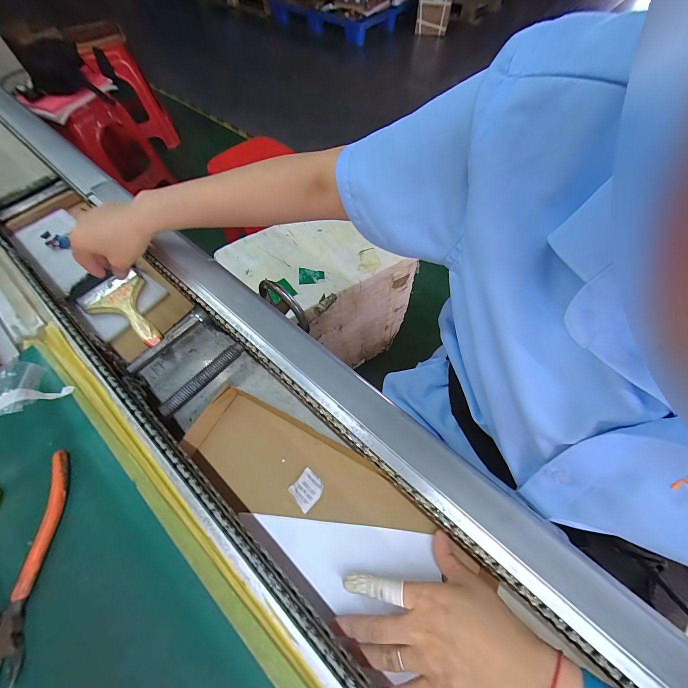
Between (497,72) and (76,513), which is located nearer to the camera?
(497,72)

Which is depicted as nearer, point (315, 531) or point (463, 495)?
point (463, 495)

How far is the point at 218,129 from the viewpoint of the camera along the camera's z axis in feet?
7.30

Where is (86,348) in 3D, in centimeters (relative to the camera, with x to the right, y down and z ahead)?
(-29.5, 0.5, 33.7)

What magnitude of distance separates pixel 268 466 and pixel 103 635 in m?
0.18

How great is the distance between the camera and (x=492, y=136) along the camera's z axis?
167 millimetres

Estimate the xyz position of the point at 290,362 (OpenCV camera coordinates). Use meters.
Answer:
(-0.055, 0.020, 0.306)

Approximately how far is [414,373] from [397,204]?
247 mm

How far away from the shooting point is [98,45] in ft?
5.75

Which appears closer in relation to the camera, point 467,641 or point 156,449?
point 467,641

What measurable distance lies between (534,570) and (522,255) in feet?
0.75

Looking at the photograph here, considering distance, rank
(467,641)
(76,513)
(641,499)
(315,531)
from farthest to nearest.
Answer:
1. (315,531)
2. (76,513)
3. (467,641)
4. (641,499)

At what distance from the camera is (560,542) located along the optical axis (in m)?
0.23

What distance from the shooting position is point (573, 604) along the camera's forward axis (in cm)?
20.8

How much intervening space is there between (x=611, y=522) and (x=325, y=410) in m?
0.23

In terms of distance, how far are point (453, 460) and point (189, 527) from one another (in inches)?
8.90

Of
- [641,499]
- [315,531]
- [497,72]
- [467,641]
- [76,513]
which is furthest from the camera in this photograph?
[315,531]

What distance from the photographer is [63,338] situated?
330 millimetres

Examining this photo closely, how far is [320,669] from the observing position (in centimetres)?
20.1

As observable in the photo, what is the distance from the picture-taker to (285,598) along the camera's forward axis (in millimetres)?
227

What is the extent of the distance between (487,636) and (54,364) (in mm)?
465

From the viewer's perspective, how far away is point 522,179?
170 millimetres

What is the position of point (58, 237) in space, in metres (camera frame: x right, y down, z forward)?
(-0.531, -0.198, 0.548)
